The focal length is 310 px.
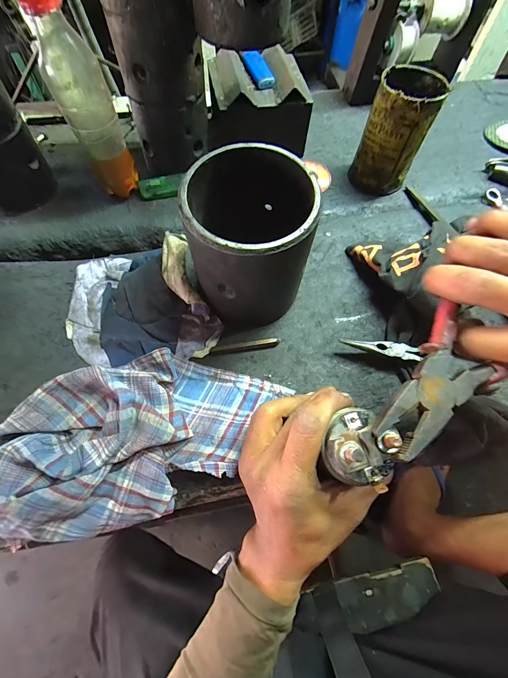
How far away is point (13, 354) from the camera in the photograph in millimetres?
311

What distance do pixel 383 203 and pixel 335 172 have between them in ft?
0.29

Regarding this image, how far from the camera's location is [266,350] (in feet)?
1.06

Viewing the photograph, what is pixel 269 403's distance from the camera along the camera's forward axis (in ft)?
0.79

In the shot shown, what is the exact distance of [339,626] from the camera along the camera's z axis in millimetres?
366

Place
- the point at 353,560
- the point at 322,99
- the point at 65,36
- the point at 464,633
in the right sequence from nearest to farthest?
the point at 65,36 < the point at 464,633 < the point at 322,99 < the point at 353,560

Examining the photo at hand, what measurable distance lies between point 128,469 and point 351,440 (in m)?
0.18

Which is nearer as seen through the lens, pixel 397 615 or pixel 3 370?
pixel 3 370

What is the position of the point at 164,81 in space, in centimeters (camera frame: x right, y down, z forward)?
(-9.3, -26.7, 31.7)

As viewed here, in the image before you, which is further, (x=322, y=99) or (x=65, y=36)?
(x=322, y=99)

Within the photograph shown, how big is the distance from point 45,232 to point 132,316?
6.95 inches

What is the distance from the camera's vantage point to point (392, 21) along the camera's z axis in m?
0.42

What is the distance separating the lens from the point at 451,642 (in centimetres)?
30.3

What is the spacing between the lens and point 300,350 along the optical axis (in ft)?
1.06

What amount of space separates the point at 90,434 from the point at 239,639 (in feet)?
0.64

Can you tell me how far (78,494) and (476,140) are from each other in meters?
0.71

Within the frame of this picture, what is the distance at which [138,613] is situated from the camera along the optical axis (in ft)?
1.29

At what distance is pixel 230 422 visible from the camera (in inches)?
11.23

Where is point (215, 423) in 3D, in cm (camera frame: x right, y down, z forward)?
(-3.6, 7.9, 28.5)

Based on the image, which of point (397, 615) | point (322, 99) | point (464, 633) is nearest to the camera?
point (464, 633)

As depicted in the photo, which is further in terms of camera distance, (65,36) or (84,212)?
(84,212)

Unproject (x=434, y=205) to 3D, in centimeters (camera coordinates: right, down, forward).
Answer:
(24.7, -18.3, 41.9)

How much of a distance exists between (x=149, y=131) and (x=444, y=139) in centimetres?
45.0
